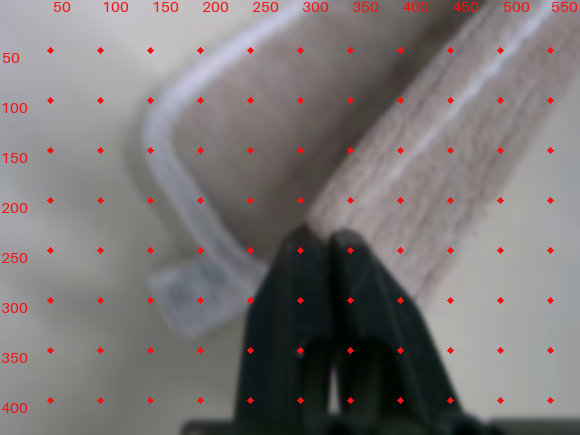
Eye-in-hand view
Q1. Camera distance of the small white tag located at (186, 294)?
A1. 12.6cm

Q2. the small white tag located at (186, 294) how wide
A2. 2.6cm

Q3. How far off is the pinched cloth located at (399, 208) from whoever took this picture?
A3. 11.3cm

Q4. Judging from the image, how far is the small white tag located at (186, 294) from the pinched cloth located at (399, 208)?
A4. 7.8cm

